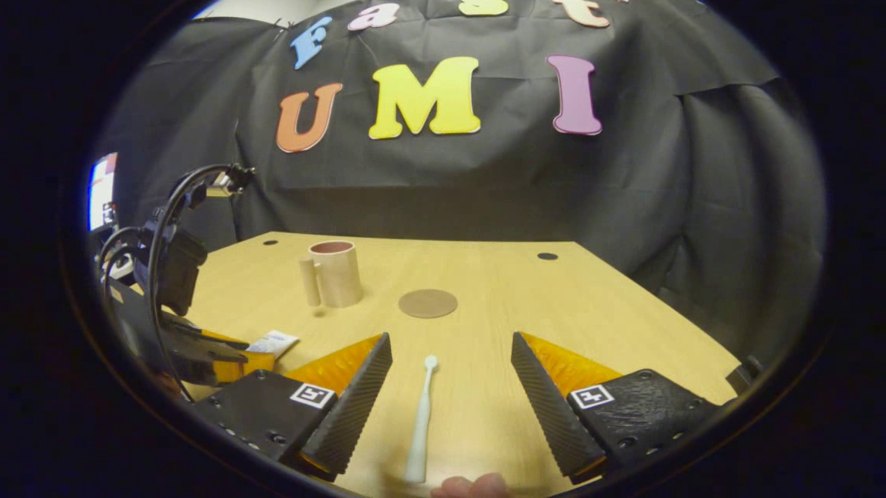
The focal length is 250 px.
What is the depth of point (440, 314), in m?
0.321
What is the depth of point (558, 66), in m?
0.541
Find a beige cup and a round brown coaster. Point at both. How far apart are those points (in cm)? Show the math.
Beige cup: at (331, 280), depth ≈ 31.9 cm
Round brown coaster: at (424, 303), depth ≈ 35.1 cm
Gap in the image plane ≈ 13.9 cm
Depth gap = 35.1 - 31.9 = 3.2 cm
Distance = sqrt(gap in the image plane^2 + depth gap^2) = sqrt(13.9^2 + 3.2^2) = 14.3 cm
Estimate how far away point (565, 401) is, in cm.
6.3
